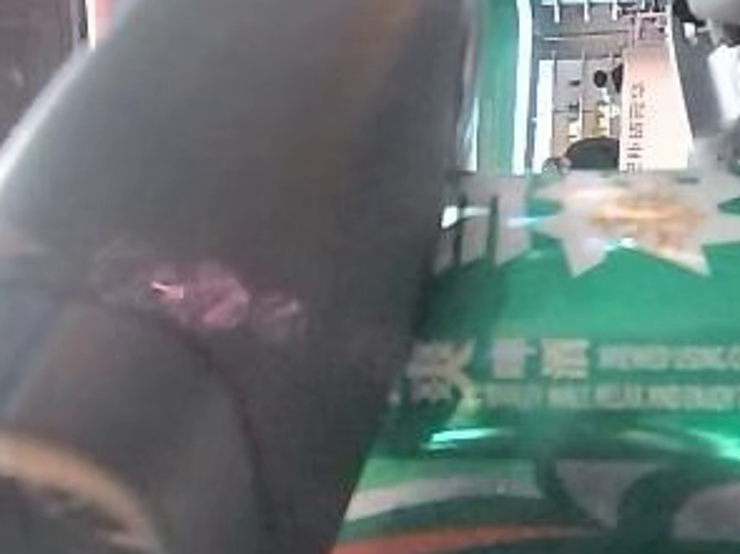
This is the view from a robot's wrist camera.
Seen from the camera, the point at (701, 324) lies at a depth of 69 millimetres.
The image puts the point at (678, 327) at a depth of 69 millimetres.
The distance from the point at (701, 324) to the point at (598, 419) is 14 millimetres.
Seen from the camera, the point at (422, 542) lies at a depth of 69 millimetres.
